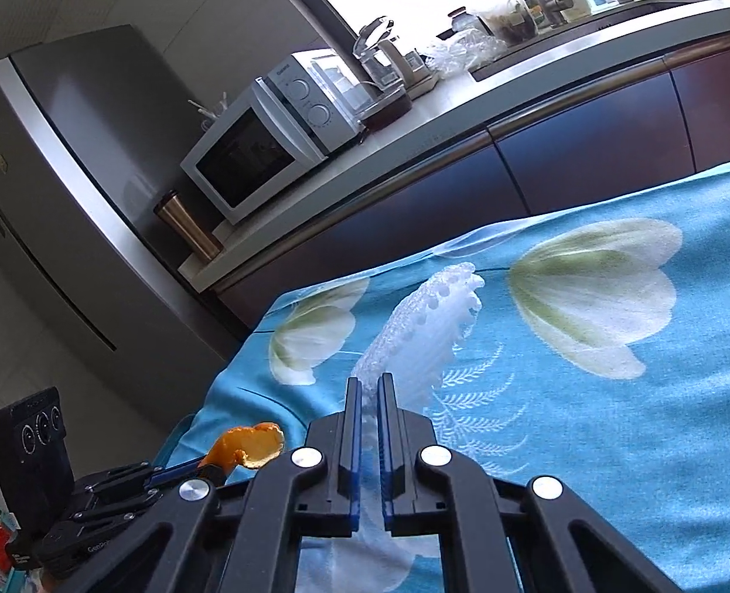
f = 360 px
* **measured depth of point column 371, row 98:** 91.0 centimetres.
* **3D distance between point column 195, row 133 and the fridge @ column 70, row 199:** 52.2 centimetres.
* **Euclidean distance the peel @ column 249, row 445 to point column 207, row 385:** 90.3 centimetres.
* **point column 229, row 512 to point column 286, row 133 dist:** 76.1 centimetres.
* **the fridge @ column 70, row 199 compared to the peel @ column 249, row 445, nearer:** The peel.
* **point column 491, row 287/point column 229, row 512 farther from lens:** Point column 491, row 287.
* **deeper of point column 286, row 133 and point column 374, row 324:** Point column 286, row 133.
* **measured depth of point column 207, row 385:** 97.9 centimetres.
